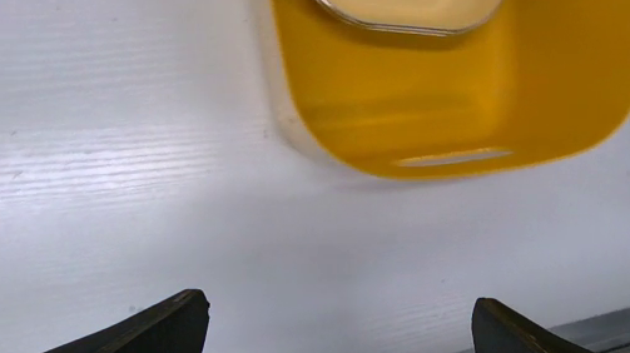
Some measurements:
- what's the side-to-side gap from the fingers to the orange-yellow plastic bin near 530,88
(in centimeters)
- About 13.0 centimeters to the right, I think.
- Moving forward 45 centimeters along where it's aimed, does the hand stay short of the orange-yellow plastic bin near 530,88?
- nope
